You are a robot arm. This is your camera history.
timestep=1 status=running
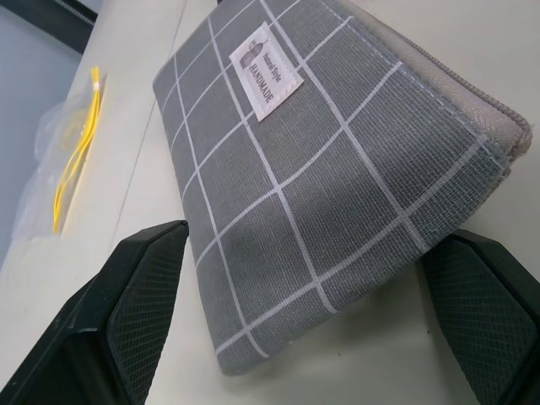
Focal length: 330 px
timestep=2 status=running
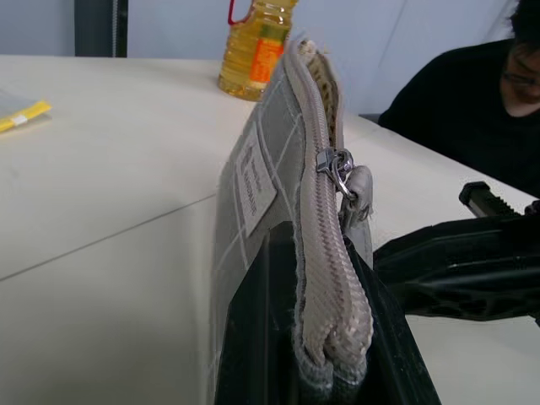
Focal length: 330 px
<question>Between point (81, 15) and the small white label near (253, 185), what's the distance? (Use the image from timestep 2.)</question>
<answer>~90.8 centimetres.</answer>
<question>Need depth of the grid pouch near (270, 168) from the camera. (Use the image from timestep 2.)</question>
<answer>~12.9 centimetres.</answer>
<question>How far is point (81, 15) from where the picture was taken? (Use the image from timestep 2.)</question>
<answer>~79.0 centimetres.</answer>
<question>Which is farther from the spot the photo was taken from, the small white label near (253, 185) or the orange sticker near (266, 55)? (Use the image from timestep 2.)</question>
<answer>The orange sticker.</answer>
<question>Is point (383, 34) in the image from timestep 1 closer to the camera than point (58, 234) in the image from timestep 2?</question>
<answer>Yes.</answer>
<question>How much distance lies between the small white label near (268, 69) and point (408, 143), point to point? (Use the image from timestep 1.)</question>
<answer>~7.4 centimetres.</answer>
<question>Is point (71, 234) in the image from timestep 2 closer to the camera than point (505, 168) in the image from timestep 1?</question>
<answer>No.</answer>
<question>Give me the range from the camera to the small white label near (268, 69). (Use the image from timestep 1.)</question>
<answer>~13.3 centimetres.</answer>
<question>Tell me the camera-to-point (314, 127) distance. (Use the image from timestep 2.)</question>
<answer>~10.3 centimetres.</answer>
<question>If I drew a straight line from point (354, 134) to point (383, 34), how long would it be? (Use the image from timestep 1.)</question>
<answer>~3.3 centimetres.</answer>
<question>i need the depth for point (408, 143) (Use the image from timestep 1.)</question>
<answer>~8.0 centimetres.</answer>
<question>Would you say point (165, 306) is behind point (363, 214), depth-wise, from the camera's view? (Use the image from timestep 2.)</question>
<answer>Yes.</answer>
